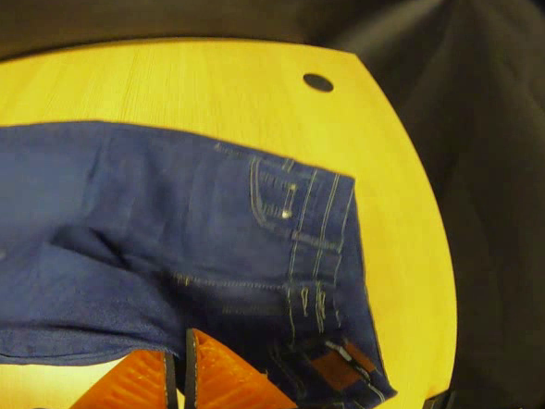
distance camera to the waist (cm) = 31
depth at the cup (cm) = not visible
